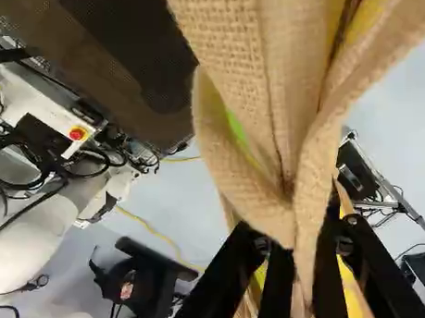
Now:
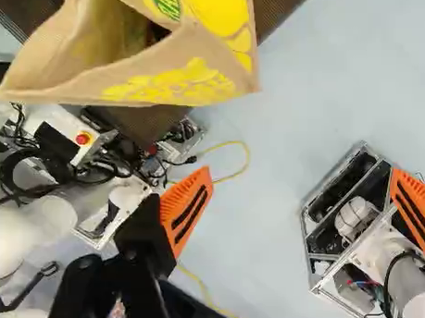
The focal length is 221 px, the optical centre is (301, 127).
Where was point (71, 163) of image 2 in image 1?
[62, 156]
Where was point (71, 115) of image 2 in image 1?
[60, 107]
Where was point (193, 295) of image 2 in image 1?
[165, 254]
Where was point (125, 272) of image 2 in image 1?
on the gripper
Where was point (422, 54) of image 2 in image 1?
[402, 58]
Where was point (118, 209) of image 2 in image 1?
[116, 199]
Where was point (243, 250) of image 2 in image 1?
[217, 217]
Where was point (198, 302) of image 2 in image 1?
[171, 260]
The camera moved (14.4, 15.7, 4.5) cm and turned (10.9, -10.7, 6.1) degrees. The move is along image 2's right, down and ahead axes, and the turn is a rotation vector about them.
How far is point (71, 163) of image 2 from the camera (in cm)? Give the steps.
In image 1: (62, 156)
Lens distortion: too large to triangulate
Depth ≈ 61.3 cm
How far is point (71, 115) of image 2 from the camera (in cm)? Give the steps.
In image 1: (60, 107)
Lens distortion: too large to triangulate
Depth ≈ 58.9 cm
